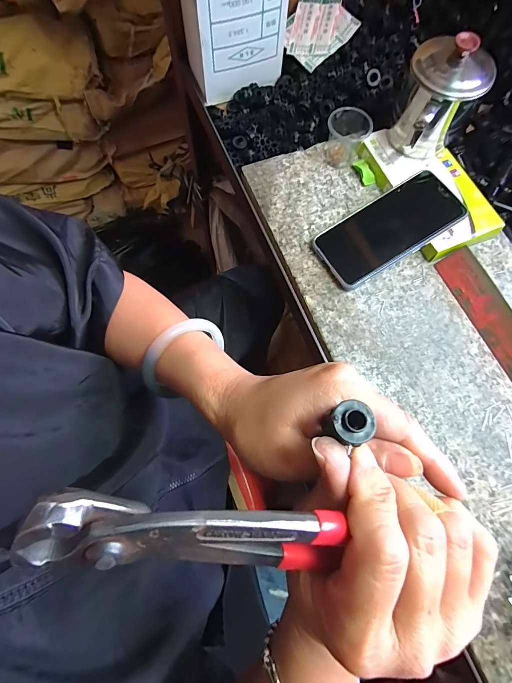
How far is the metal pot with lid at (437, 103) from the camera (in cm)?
35.4
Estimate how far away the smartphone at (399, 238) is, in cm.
36.5
